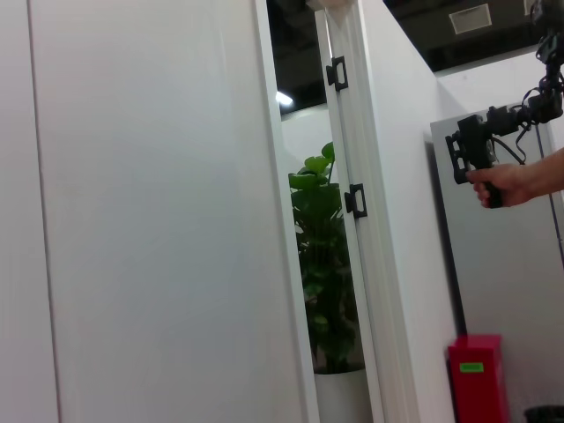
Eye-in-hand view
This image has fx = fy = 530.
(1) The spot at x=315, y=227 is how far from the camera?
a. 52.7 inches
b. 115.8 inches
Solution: b
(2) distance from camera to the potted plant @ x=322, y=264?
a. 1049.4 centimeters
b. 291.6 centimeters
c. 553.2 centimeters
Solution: b
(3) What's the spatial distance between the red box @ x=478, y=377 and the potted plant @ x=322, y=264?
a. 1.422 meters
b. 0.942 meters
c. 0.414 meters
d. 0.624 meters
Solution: b
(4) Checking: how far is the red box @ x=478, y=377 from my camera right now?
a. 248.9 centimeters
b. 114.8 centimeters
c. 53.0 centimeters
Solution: a
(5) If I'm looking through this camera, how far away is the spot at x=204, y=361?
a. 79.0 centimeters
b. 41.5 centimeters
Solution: a
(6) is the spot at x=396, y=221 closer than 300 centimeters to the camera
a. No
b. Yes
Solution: b
